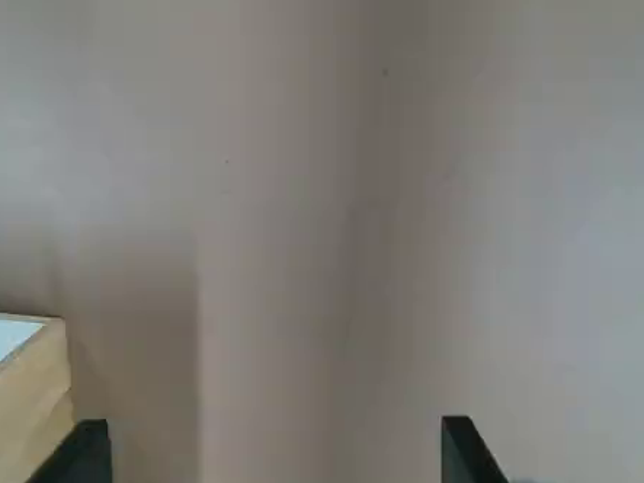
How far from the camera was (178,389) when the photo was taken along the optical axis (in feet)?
1.835

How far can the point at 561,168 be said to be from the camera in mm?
470

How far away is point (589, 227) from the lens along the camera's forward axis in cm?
48.3

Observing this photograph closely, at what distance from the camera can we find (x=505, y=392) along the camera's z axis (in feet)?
1.752

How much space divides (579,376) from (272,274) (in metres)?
0.297

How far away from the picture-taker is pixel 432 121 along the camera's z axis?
46.7 cm

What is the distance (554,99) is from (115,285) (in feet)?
1.386

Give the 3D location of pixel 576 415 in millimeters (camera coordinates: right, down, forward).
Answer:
(239, 163, 535)

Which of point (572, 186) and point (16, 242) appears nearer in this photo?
point (572, 186)

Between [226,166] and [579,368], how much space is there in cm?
36.9

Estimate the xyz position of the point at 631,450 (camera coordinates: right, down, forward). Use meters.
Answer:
(0.294, 0.198, 0.542)

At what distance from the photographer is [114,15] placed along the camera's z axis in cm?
46.0

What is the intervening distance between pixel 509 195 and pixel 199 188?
269 mm

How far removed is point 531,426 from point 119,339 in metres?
0.405

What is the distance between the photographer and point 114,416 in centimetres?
57.5

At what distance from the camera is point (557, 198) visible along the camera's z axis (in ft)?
1.567

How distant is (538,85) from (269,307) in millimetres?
301

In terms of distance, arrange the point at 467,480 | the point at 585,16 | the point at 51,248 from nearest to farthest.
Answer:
the point at 467,480 → the point at 585,16 → the point at 51,248

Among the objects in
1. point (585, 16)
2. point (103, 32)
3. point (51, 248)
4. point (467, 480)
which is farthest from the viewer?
point (51, 248)

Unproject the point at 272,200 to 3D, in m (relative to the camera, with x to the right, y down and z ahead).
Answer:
(-0.044, -0.037, 0.496)

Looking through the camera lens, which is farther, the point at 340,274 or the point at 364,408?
the point at 364,408

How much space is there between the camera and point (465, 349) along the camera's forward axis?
52.5 centimetres

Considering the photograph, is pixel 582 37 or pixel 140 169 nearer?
pixel 582 37
